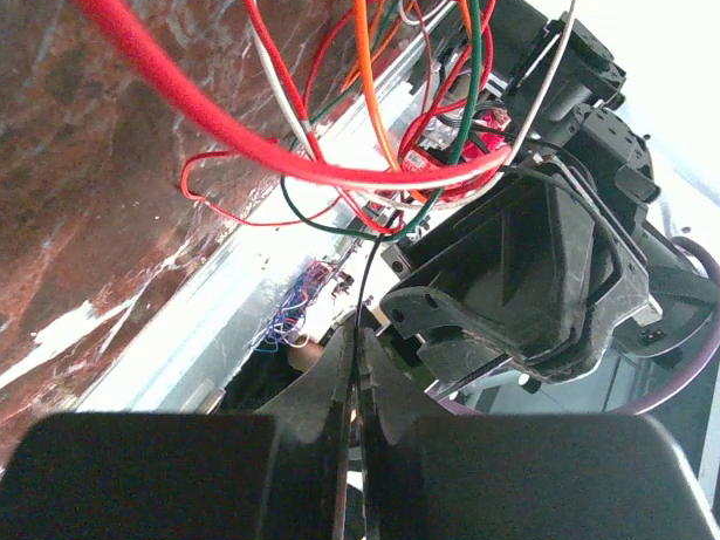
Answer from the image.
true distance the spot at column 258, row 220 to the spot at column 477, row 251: 4.7 inches
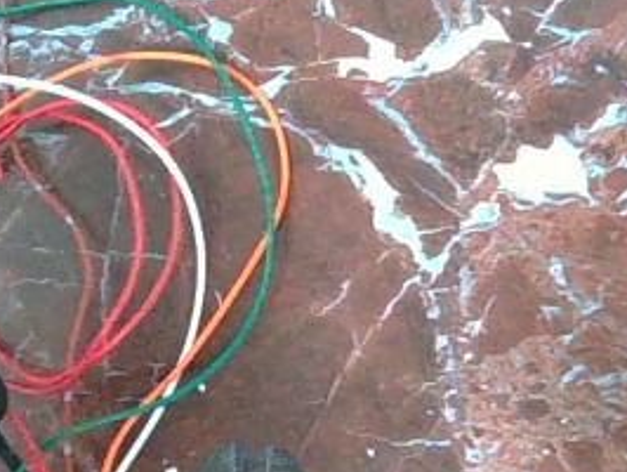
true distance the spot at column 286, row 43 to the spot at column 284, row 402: 3.7 inches
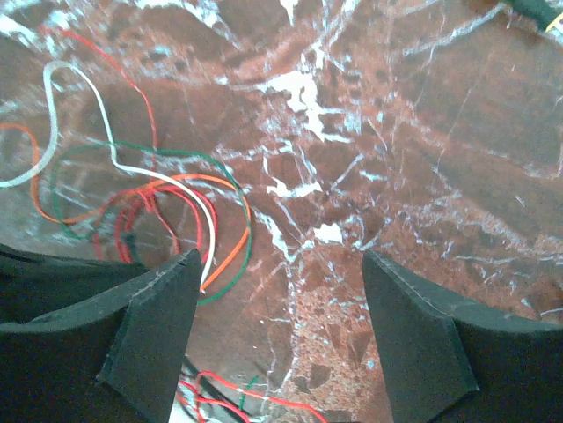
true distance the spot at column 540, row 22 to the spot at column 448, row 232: 7.8 inches
